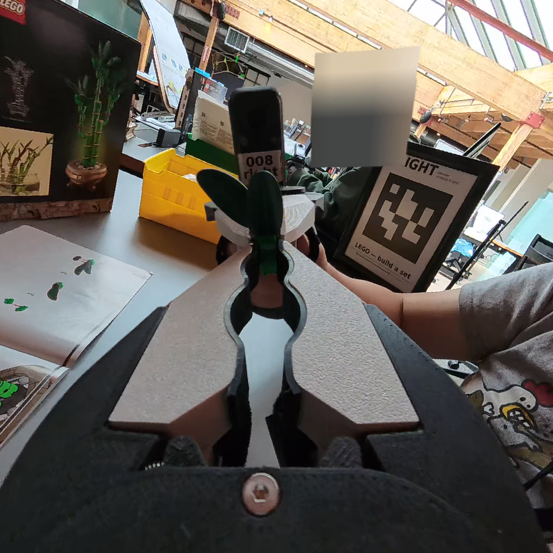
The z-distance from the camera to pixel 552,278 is 37.8 cm.
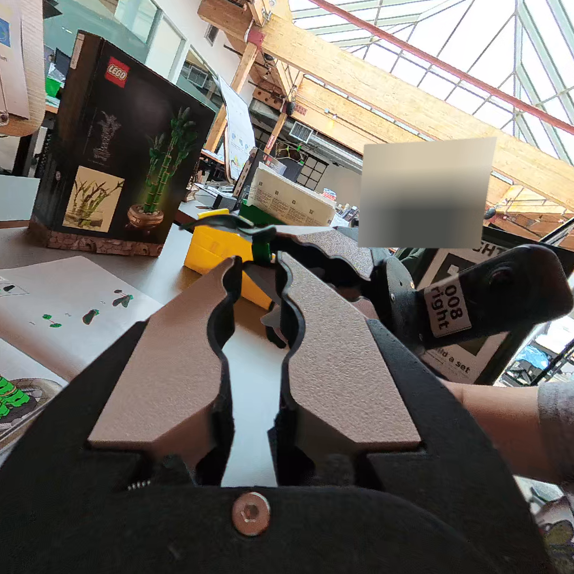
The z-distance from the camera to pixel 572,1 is 509.6 cm.
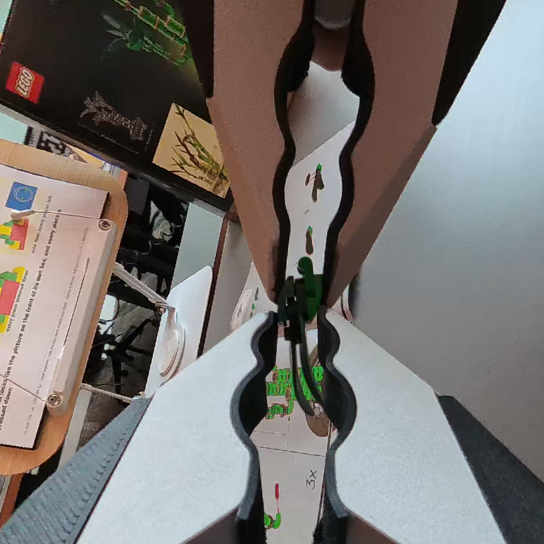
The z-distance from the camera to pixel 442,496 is 6.5 cm.
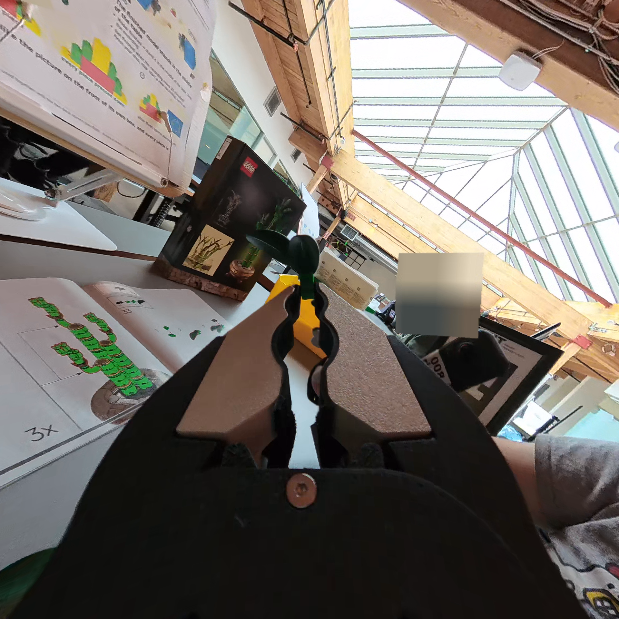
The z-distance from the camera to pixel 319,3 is 333.0 cm.
